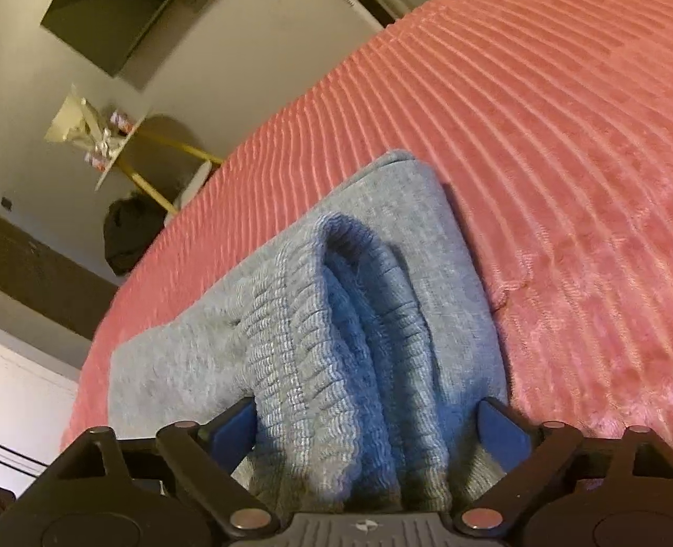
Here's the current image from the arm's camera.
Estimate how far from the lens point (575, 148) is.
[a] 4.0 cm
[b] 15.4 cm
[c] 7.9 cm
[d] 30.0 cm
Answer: b
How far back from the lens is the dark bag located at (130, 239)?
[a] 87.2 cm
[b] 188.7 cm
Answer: b
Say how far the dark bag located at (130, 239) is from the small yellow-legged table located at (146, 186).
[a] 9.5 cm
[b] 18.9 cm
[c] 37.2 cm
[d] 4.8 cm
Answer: c
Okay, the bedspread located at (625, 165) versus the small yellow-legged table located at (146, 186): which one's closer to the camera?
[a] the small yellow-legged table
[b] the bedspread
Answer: b
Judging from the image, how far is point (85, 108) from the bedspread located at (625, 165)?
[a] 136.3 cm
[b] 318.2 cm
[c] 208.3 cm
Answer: c
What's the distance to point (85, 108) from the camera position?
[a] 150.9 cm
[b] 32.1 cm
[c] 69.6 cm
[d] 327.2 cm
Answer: a
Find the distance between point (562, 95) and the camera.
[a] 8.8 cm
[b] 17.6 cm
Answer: b
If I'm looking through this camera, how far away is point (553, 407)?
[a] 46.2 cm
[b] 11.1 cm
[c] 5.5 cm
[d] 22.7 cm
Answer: b
